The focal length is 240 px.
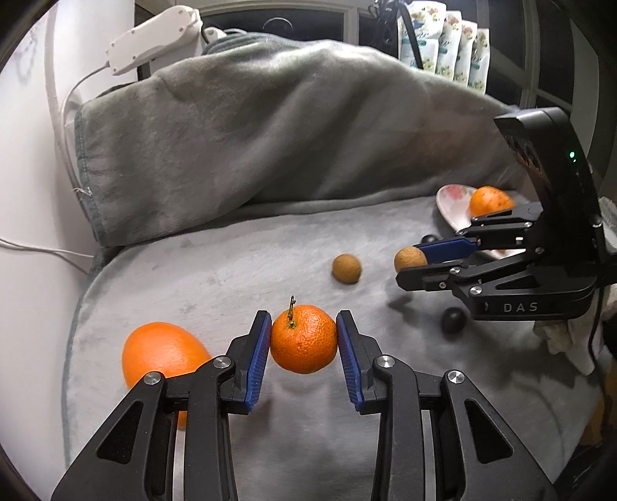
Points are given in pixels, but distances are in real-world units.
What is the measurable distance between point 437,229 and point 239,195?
0.244 metres

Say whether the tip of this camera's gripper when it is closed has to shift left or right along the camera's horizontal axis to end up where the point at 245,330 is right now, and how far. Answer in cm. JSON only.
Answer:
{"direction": "left", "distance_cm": 4.7}

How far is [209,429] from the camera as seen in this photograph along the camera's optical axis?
0.047m

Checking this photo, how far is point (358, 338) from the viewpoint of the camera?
0.307 feet

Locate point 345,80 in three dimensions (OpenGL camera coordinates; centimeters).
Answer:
(4.4, 18.7, -19.9)

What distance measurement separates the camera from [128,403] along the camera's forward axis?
0.050 metres

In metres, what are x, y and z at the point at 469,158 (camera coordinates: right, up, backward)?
(0.286, 0.168, -0.310)

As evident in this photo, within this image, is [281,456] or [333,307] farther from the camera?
[333,307]

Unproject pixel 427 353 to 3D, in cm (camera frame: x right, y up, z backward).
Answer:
(9.8, -7.7, -15.9)

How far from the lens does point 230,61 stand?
15.3 centimetres

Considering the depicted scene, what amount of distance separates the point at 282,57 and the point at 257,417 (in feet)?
1.016

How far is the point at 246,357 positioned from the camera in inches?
3.23

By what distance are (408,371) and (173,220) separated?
0.272 metres

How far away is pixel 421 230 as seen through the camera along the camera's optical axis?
10.52 inches

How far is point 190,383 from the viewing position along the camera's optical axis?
0.227 feet

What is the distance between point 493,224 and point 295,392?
0.664ft

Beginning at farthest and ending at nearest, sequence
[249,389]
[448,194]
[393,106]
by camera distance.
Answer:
[448,194]
[393,106]
[249,389]

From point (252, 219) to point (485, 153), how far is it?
1.364ft

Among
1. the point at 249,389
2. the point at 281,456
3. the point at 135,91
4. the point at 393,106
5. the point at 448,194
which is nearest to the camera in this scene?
the point at 249,389

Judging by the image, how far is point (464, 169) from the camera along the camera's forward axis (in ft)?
1.067

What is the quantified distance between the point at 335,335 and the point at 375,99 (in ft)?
0.848

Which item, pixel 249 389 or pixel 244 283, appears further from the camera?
pixel 244 283

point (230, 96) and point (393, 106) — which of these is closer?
point (230, 96)

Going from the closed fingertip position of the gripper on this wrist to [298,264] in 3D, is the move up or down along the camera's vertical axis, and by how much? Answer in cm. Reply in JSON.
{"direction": "up", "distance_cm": 2.7}

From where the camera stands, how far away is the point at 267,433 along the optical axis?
0.396ft

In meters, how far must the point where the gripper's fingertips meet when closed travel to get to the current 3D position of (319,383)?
0.058

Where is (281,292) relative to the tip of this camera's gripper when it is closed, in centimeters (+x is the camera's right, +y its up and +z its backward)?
(-1.9, 0.3, -7.5)
